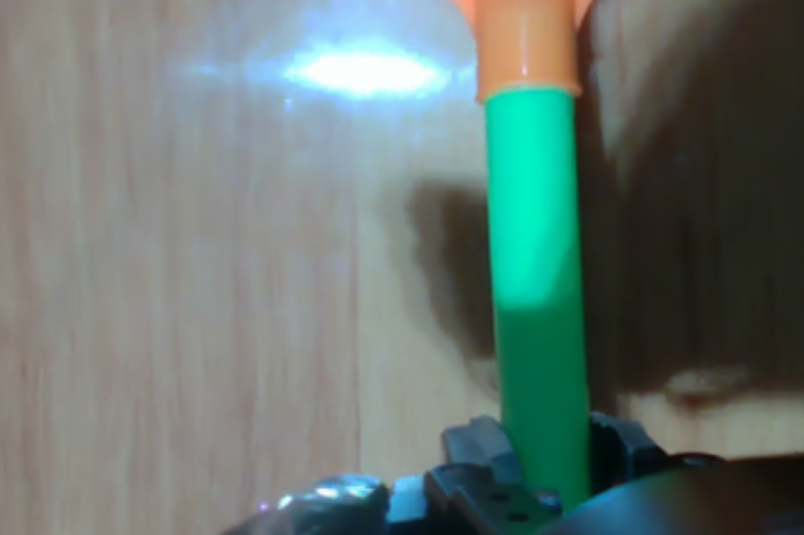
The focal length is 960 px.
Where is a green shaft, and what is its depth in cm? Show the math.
Pixel: (534, 151)
Edges: (493, 300), (582, 296)
Size in pixels = sqrt((582 - 493)^2 + (300 - 296)^2) = 89 px
Physical size: about 1.7 cm
Depth = focal length * physical size / size in pixels = 960 * 1.7 / 89 = 18.3 cm
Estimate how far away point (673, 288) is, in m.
0.259
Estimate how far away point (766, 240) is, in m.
0.252
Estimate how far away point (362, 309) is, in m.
0.274
